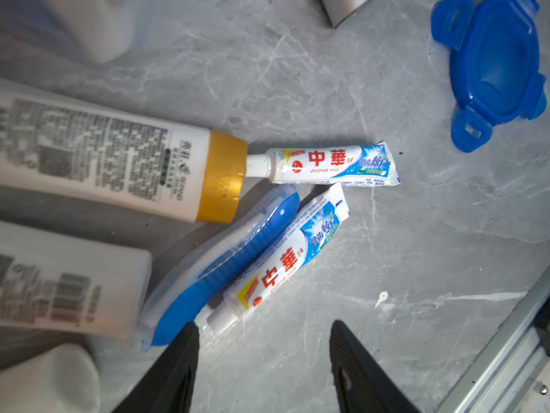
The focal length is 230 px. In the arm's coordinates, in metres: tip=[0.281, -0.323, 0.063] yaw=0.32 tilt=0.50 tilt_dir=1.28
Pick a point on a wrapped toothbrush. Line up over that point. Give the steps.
Wrapped toothbrush: at (229, 264)
Spot straight below the gripper: (250, 301)
Error right in the image: about -0.010 m
Error up in the image: about 0.019 m
Image right, in the arm's axes = (cos(yaw), sin(yaw)) = (cos(0.32), sin(0.32)) = (0.949, 0.315)
Image up, in the arm's axes = (-sin(yaw), cos(yaw)) = (-0.315, 0.949)
Move = error right * image right + error up * image up = -0.010 * (0.949, 0.315) + 0.019 * (-0.315, 0.949) = (-0.015, 0.015) m
Target = tip + move = (0.281, -0.323) + (-0.015, 0.015) = (0.266, -0.308) m
Distance to move = sqrt((-0.015)^2 + 0.015^2) = 0.021 m
Lined up to begin with (within 0.02 m)? 0.021 >= 0.02, so no
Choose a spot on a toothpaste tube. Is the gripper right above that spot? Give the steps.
Toothpaste tube: at (283, 264)
Spot straight below the gripper: (250, 301)
Error right in the image: about 0.019 m
Error up in the image: about 0.016 m
Image right, in the arm's axes = (cos(yaw), sin(yaw)) = (cos(0.32), sin(0.32)) = (0.949, 0.315)
Image up, in the arm's axes = (-sin(yaw), cos(yaw)) = (-0.315, 0.949)
Move = error right * image right + error up * image up = 0.019 * (0.949, 0.315) + 0.016 * (-0.315, 0.949) = (0.013, 0.021) m
Target = tip + move = (0.281, -0.323) + (0.013, 0.021) = (0.294, -0.302) m
Distance to move = sqrt(0.013^2 + 0.021^2) = 0.025 m
Lined up (within 0.02 m)? 0.025 >= 0.02, so no
